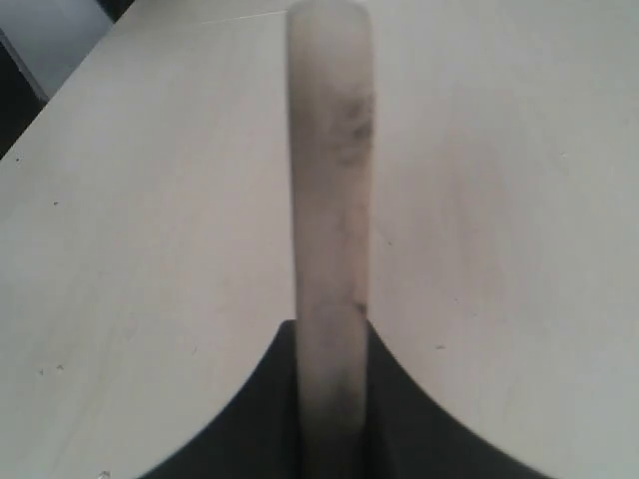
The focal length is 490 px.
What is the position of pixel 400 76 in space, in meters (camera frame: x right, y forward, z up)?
(0.078, 0.466, 0.136)

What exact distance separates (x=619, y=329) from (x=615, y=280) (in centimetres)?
3.2

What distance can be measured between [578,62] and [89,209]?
1.419 feet

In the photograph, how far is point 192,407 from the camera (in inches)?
10.39

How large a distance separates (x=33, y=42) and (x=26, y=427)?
1.383 metres

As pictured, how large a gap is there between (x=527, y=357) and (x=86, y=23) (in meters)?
1.387

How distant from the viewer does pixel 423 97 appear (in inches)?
17.13

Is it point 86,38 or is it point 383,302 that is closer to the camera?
point 383,302

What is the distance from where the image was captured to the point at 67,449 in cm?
26.0

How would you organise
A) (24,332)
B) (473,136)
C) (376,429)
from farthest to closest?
(473,136) → (24,332) → (376,429)

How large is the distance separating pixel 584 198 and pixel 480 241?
77 millimetres

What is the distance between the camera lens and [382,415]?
0.077 metres

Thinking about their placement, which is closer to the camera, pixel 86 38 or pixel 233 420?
pixel 233 420

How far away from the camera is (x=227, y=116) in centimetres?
46.8

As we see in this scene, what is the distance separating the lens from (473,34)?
497 millimetres

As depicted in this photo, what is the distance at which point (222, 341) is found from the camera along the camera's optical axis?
0.951 ft

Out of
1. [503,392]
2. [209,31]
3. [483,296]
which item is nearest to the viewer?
[503,392]

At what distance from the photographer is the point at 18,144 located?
0.501m

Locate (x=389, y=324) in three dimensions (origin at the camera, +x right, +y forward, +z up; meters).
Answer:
(0.041, 0.278, -0.059)

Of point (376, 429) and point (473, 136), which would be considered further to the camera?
point (473, 136)

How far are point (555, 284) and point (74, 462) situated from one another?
0.274 meters

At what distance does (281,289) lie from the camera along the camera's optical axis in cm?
31.0

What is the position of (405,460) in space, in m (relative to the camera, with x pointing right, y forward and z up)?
(0.011, 0.064, -0.031)
